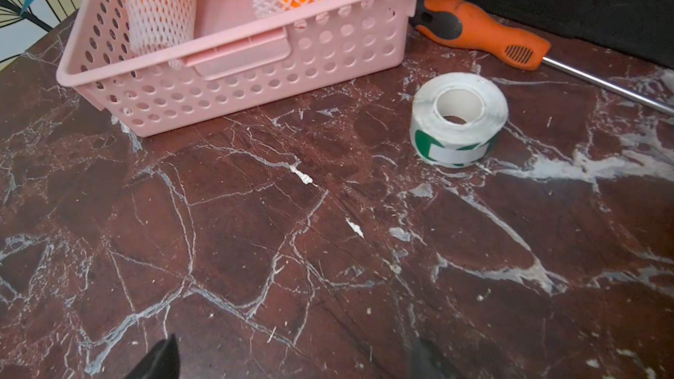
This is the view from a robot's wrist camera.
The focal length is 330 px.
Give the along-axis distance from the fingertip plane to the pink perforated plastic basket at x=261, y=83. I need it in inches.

7.6

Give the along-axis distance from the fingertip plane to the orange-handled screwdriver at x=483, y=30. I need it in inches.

7.6

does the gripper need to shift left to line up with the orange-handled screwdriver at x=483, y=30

no

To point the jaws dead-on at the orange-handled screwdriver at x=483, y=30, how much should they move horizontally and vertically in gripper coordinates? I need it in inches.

right by 5.4, up by 2.6

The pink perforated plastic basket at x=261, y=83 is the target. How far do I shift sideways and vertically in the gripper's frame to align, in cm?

left by 2.5, up by 2.9

